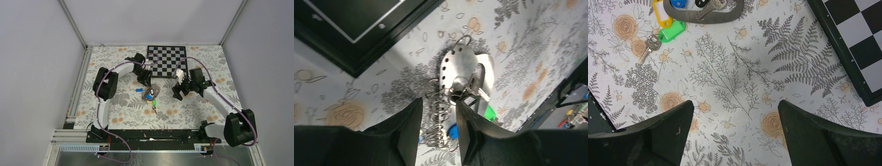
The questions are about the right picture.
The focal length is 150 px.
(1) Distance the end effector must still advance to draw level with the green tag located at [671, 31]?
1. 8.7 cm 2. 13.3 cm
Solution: 2. 13.3 cm
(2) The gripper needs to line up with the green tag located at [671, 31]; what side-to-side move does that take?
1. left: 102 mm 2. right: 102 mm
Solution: 1. left: 102 mm
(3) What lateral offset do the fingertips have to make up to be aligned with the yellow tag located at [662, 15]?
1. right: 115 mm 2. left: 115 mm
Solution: 2. left: 115 mm
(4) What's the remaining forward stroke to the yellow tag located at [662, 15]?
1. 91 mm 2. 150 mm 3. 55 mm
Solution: 2. 150 mm
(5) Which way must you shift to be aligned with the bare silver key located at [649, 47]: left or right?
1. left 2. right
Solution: 1. left
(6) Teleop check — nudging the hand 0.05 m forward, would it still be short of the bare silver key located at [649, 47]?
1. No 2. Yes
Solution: 2. Yes
